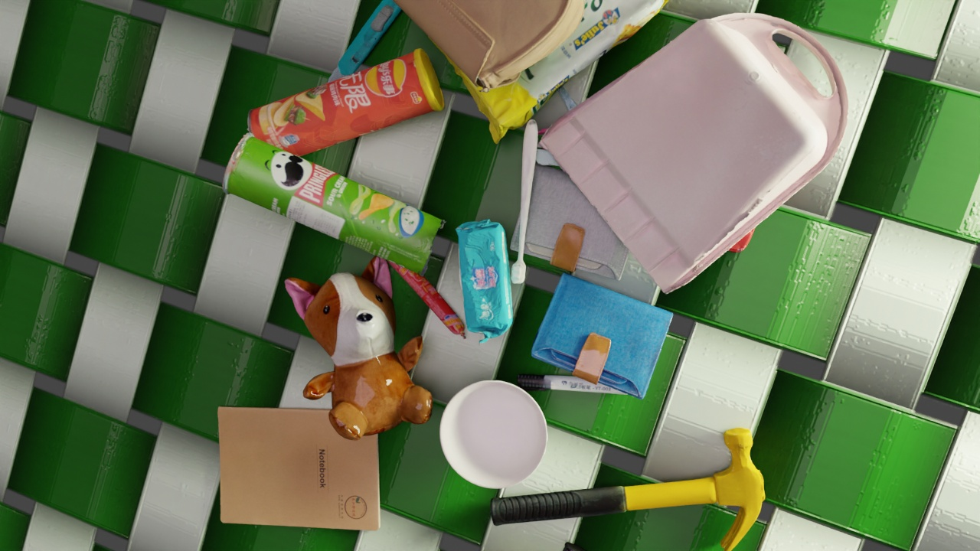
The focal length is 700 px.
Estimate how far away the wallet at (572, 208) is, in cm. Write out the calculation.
Edges: (527, 221), (627, 251)
Physical span ≈ 11.6 cm
Apparent span = sqrt((627 - 527)^2 + (251 - 221)^2) = 104 px
Distance = focal length * physical span / apparent span = 700 * 11.6 / 104 = 78.1 cm
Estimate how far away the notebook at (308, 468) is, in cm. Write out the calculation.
Edges: (220, 468), (379, 468)
Physical span ≈ 19.5 cm
Apparent span = 379 - 220 = 159 px
Distance = focal length * physical span / apparent span = 700 * 19.5 / 159 = 85.8 cm
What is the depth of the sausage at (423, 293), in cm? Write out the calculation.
Edges: (396, 263), (464, 337)
Physical span ≈ 11.8 cm
Apparent span = sqrt((464 - 396)^2 + (337 - 263)^2) = 100 px
Distance = focal length * physical span / apparent span = 700 * 11.8 / 100 = 82.6 cm
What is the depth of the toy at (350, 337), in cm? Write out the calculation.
Edges: (338, 272), (377, 433)
Physical span ≈ 18.6 cm
Apparent span = sqrt((377 - 338)^2 + (433 - 272)^2) = 166 px
Distance = focal length * physical span / apparent span = 700 * 18.6 / 166 = 78.4 cm
